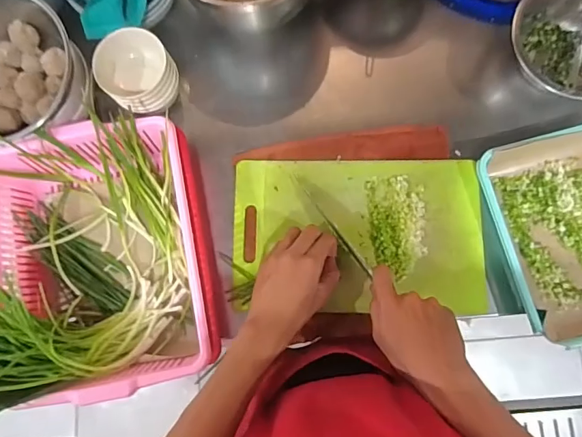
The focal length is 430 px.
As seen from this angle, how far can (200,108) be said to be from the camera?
641mm

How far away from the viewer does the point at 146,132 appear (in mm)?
546

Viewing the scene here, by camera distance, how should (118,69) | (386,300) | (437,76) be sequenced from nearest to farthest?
(386,300), (118,69), (437,76)

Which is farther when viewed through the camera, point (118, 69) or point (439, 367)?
point (118, 69)

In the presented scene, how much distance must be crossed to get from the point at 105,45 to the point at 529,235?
60.2cm

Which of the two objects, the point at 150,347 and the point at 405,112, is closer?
the point at 150,347

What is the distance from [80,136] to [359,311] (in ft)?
1.391

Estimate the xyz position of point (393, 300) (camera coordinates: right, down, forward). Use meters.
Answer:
(0.110, 0.088, 0.465)

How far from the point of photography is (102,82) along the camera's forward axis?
1.861ft

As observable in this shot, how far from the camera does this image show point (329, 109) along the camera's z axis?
25.36 inches

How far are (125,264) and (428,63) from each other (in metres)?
0.515

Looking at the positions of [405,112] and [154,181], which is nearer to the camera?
[154,181]

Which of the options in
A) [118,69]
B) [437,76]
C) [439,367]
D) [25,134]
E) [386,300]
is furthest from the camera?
[437,76]

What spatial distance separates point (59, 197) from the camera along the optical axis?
0.605m

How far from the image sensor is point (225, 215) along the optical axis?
64.5cm

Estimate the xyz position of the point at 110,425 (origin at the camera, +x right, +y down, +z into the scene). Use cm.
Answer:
(-77.7, 89.0, 186.0)

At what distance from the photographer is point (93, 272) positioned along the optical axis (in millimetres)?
579

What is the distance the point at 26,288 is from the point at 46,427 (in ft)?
4.342

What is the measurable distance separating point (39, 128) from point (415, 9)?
1.870 ft

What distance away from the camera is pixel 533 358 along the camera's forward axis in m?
1.386

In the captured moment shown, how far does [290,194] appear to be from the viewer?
0.592 metres

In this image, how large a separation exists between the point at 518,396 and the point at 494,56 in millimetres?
1142

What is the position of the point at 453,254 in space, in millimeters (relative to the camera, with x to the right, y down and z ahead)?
(212, 47, 563)
